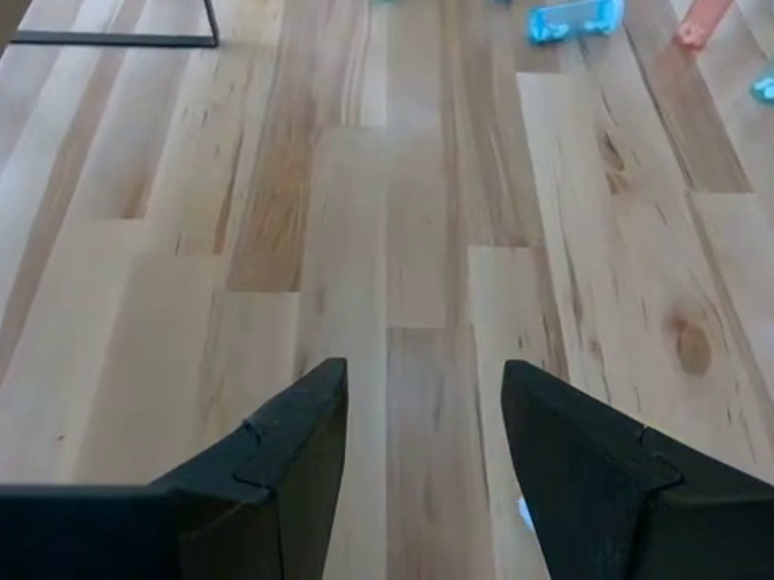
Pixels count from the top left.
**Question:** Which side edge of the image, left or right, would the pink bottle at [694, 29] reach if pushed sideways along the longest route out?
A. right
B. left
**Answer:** B

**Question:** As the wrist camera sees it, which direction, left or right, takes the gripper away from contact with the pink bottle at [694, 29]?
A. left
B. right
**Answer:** A

